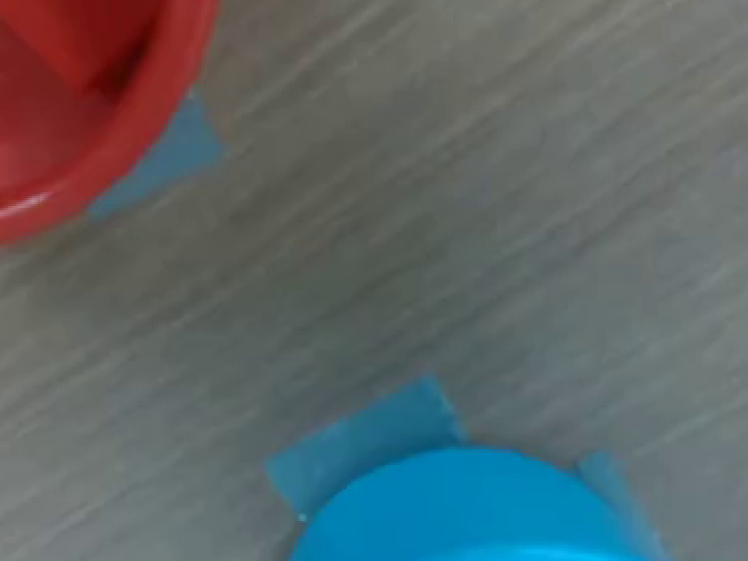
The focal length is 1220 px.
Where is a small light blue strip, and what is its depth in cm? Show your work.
Pixel: (414, 421)
Endpoints: (280, 490), (449, 407)
Span in the image = √((449 - 280)² + (490 - 407)²) = 188 px
Actual span ≈ 4.2 cm
Depth = focal length × actual span / span in the image = 1220 × 4.2 / 188 = 27.3 cm
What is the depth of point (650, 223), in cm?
26.2
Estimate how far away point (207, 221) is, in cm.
26.2
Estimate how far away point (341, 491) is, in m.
0.272
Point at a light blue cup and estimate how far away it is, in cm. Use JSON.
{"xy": [468, 541], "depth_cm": 20.5}
